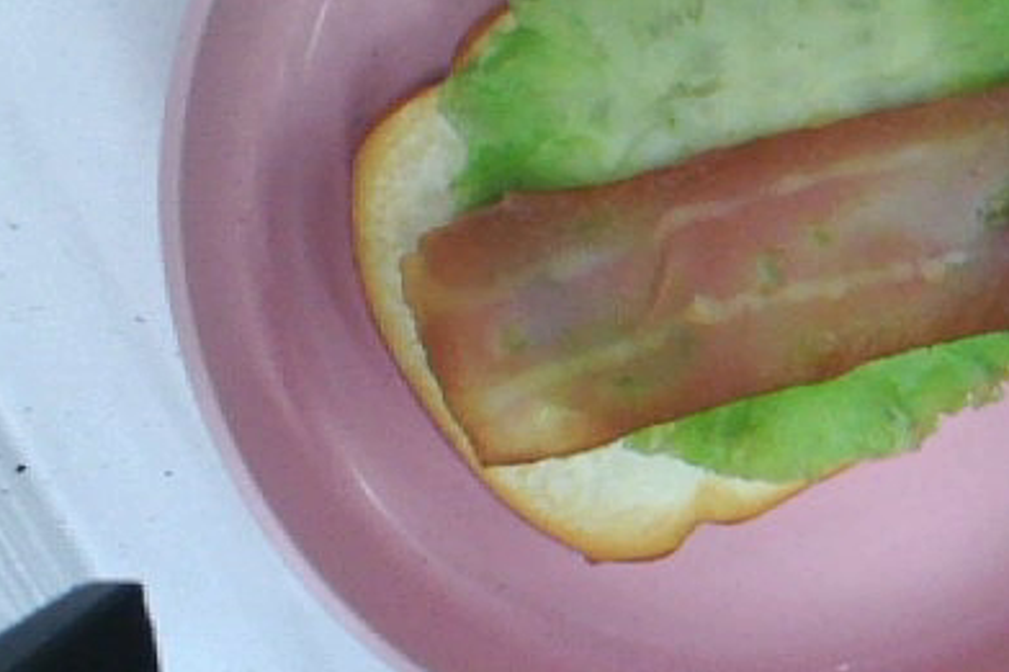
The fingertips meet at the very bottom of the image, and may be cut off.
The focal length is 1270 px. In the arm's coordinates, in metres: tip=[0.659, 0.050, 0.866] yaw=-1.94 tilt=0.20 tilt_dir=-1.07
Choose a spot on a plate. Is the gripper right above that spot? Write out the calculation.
Plate: at (945, 590)
Where the gripper would land: (585, 396)
Error right in the picture ≈ 0.077 m
Error up in the picture ≈ -0.049 m
Picture right, in the arm's axes = (cos(yaw), sin(yaw)) = (cos(-1.94), sin(-1.94)) = (-0.361, -0.933)
Picture up, in the arm's axes = (-sin(yaw), cos(yaw)) = (0.933, -0.361)
Move = error right × picture right + error up × picture up = 0.077 × (-0.361, -0.933) + (-0.049) × (0.933, -0.361) = (-0.074, -0.054) m
Target = tip + move = (0.659, 0.050) + (-0.074, -0.054) = (0.585, -0.004) m
Length of the move = √((-0.074)² + (-0.054)²) = 0.092 m
Lined up (within 0.02 m)? 0.092 ≥ 0.02, so no
